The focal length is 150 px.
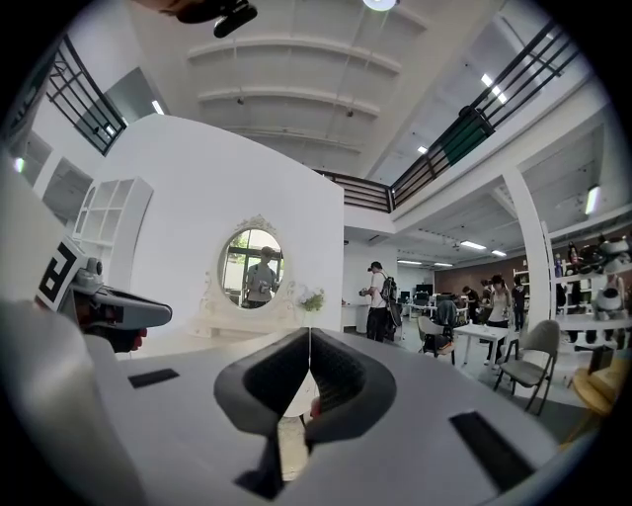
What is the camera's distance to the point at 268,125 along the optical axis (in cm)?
381.0

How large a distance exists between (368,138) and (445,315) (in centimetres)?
576.8

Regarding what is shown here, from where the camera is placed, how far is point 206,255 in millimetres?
935

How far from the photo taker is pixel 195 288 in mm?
878

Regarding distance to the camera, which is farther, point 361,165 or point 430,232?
point 361,165

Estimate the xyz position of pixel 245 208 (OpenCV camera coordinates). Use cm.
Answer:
(-50.5, -35.1, 104.8)

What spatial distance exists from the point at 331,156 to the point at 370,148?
1.522m

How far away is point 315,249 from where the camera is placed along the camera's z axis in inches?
43.30

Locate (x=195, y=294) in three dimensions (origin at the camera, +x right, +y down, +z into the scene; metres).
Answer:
(-0.821, 0.278, 0.870)

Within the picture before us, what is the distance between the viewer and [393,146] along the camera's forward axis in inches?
128.46

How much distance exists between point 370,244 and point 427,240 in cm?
154.2

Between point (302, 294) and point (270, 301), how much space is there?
227 millimetres

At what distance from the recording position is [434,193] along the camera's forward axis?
1.920 meters

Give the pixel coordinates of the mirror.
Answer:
(250,264)

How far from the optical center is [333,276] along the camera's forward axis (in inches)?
42.97

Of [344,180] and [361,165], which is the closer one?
[344,180]

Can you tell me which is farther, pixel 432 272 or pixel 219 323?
pixel 432 272

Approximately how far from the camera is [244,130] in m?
3.875
